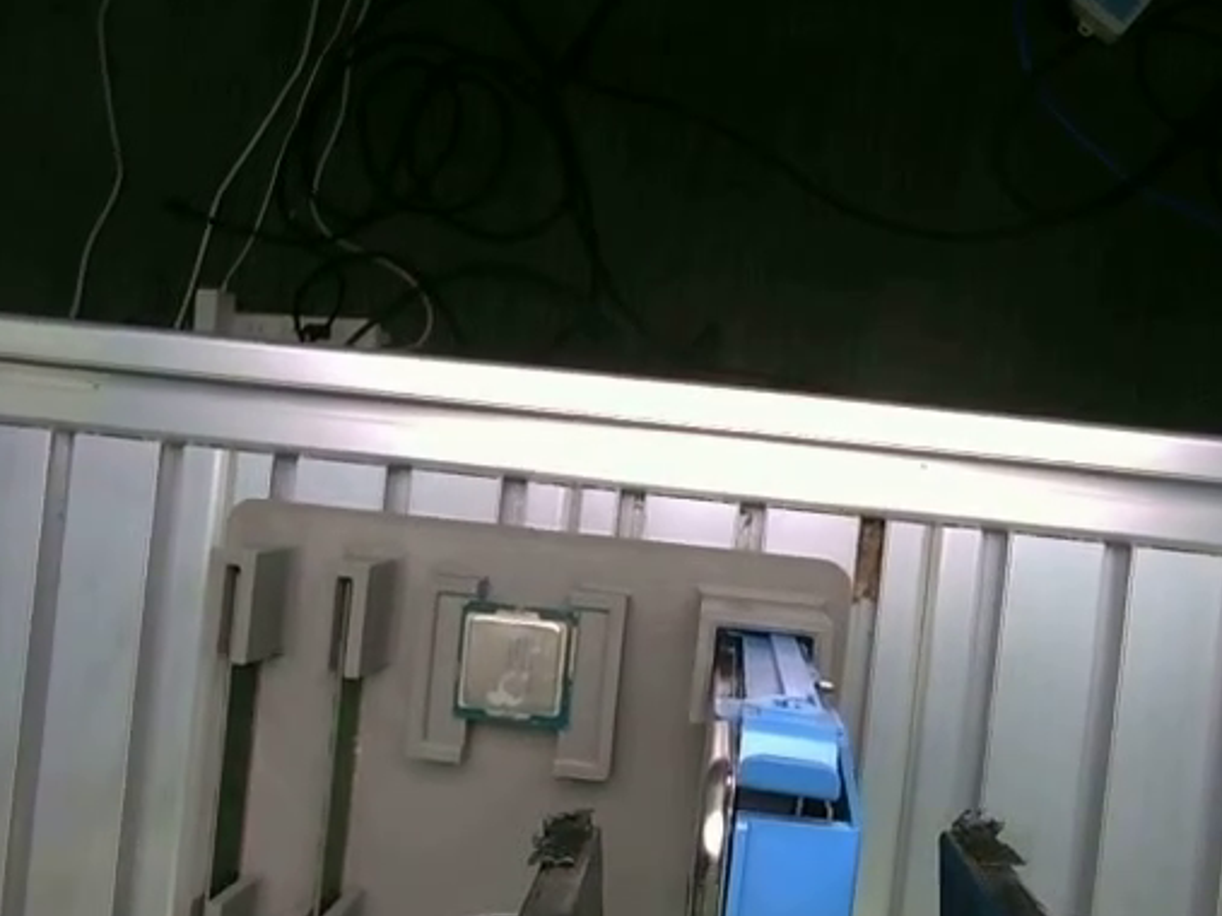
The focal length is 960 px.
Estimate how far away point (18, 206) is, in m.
1.20
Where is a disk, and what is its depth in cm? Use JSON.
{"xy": [784, 866], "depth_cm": 15.7}
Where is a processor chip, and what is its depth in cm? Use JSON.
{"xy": [512, 666], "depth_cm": 29.9}
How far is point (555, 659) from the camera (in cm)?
29.8
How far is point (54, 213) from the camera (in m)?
1.20
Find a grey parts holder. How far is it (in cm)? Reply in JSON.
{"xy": [389, 811], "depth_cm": 31.3}
